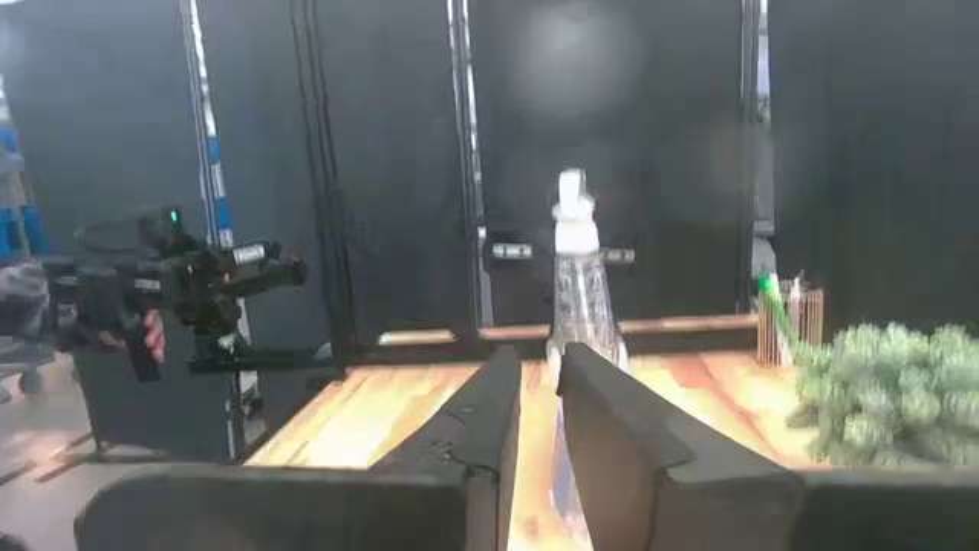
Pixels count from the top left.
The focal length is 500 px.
the plant up/down offset (gripper frame) (millimetres): 127 down
end effector to the plant axial (millimetres): 192
the plant lateral side: right
